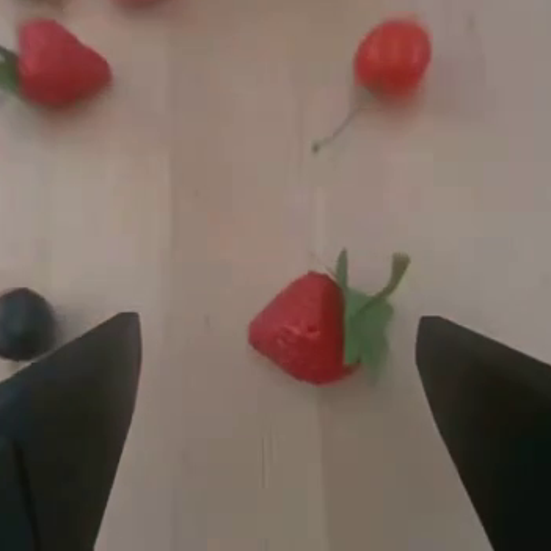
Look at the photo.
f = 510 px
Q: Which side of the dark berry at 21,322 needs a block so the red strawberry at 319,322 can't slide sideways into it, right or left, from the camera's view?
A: right
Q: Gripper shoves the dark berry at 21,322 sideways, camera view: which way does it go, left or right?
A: left
